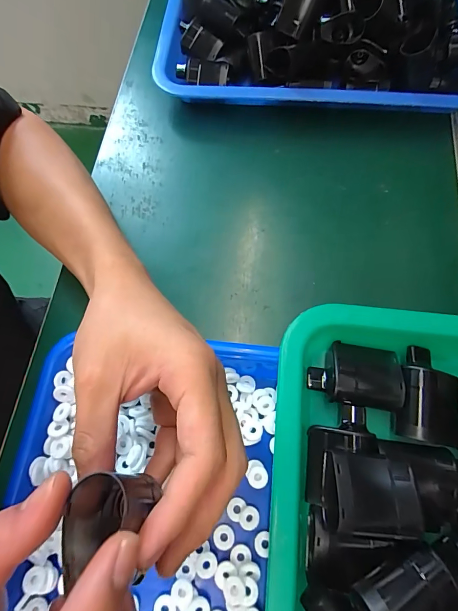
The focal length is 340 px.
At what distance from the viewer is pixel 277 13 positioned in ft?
1.061

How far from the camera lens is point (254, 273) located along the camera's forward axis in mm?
293

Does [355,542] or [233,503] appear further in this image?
[233,503]

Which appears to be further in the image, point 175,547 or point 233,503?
point 233,503

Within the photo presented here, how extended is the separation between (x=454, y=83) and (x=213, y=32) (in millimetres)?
247

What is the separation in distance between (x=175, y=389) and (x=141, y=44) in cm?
42.0

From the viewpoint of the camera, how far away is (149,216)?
0.313 m

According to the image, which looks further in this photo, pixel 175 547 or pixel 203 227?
pixel 203 227

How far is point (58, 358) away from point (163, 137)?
0.235 metres

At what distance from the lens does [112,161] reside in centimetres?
32.8

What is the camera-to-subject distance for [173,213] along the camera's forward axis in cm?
31.2

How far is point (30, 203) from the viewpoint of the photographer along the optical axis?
0.261 meters

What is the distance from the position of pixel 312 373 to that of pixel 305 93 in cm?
25.5

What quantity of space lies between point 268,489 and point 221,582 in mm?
58

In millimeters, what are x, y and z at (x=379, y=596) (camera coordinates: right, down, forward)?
(66, 128, 163)

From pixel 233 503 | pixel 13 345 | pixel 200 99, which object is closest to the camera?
pixel 233 503

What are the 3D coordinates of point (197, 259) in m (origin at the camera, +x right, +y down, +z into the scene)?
(-0.028, -0.042, 0.299)

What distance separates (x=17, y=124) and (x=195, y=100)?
0.167 metres

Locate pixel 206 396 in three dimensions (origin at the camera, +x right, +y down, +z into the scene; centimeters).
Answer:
(-1.0, 3.9, 15.2)

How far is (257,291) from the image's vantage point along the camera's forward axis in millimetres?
288

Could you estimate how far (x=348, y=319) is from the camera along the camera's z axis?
0.217 meters

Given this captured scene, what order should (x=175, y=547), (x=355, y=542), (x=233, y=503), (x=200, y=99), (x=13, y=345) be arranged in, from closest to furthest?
(x=175, y=547) < (x=355, y=542) < (x=233, y=503) < (x=13, y=345) < (x=200, y=99)

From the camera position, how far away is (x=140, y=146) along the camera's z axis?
33.4cm
